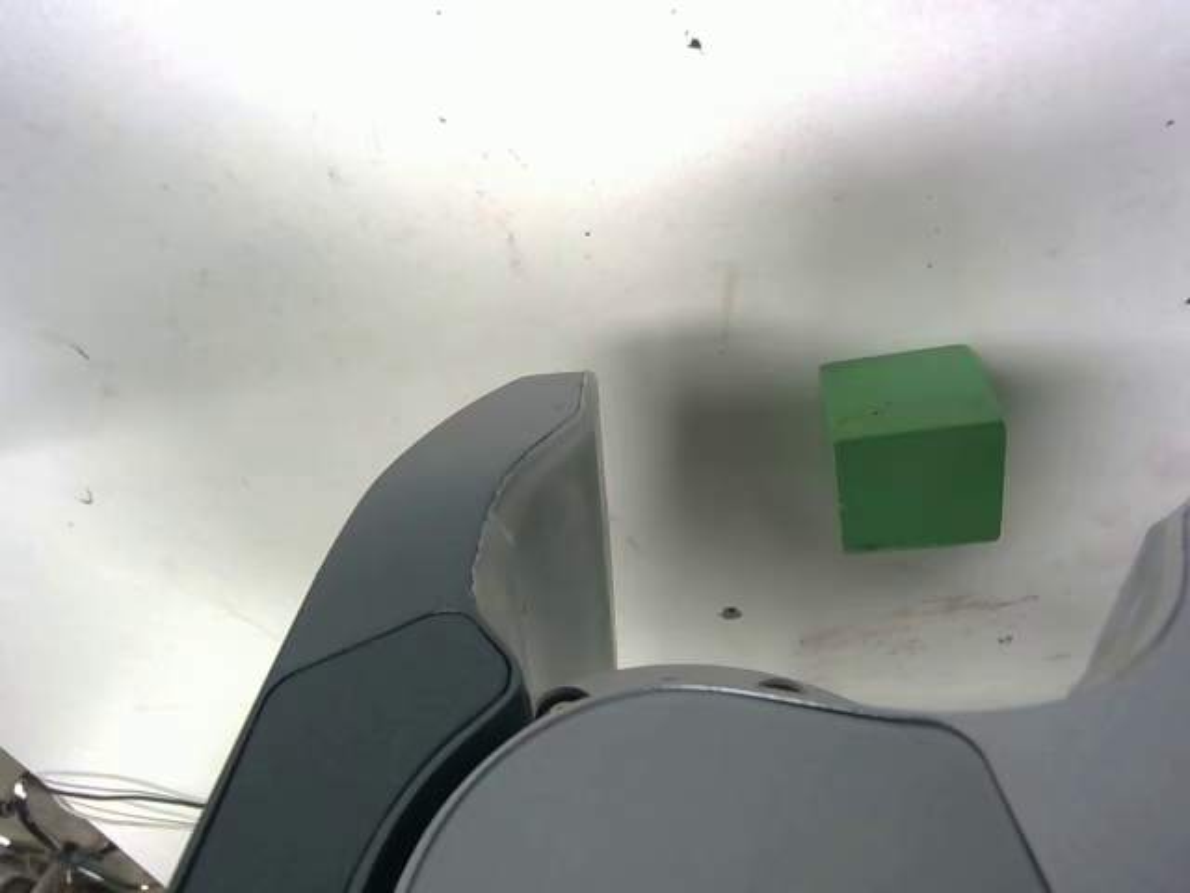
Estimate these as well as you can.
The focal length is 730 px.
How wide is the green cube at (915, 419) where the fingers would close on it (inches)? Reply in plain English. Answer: The real width of the green cube at (915, 419) is roughly 1.6 in.
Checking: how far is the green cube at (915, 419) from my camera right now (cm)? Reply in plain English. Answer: From the lens, the green cube at (915, 419) is about 18.3 cm away.
